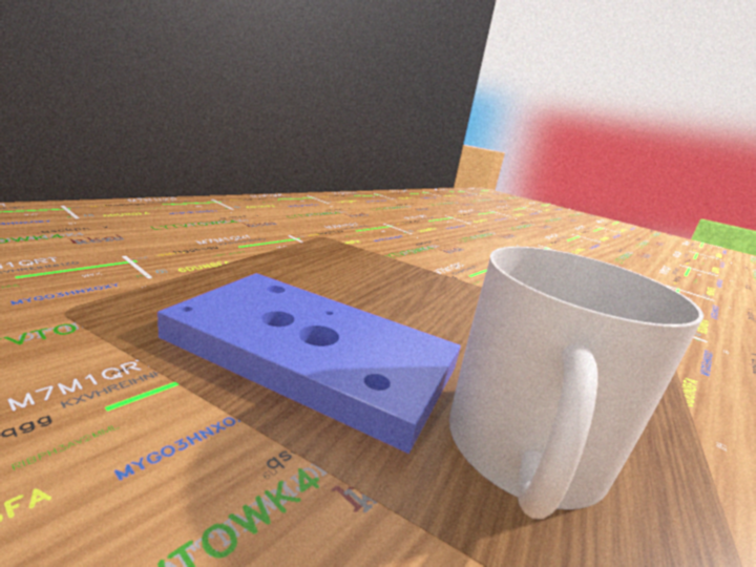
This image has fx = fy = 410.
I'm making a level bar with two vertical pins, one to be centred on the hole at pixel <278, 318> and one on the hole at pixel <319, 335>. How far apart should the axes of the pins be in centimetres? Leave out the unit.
3.1
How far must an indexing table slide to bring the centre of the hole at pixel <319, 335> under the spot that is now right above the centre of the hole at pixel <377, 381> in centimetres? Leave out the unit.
5.3
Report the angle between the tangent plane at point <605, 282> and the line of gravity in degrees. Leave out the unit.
0
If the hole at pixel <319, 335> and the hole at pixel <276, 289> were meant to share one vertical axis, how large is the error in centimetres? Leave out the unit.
6.9
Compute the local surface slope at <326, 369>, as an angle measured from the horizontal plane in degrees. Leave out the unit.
0
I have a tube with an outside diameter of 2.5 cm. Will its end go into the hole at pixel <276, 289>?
no
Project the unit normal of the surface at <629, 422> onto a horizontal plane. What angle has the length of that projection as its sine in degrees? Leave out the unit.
89
